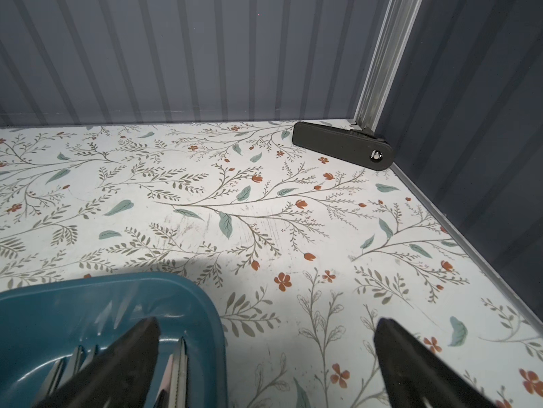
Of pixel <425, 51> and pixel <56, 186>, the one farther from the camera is pixel <425, 51>.
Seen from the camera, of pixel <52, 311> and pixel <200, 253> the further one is pixel <200, 253>.
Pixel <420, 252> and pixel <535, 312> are fourteen centimetres apart.
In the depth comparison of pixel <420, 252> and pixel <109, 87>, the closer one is pixel <420, 252>.
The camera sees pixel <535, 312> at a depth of twenty-six centimetres.
